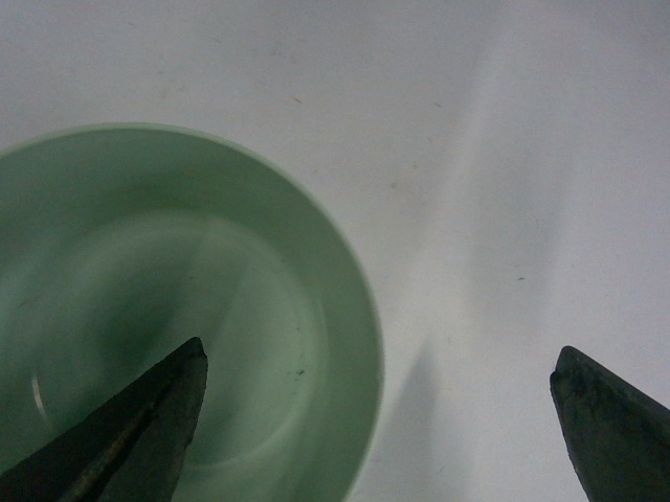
Operator: Could you tell me how far to the left or right the green bowl at (188, 283) is from the fingers? Use metres.
Robot: 0.059 left
Operator: Camera distance of the green bowl at (188, 283)? Use metres. Just the number.
Robot: 0.134
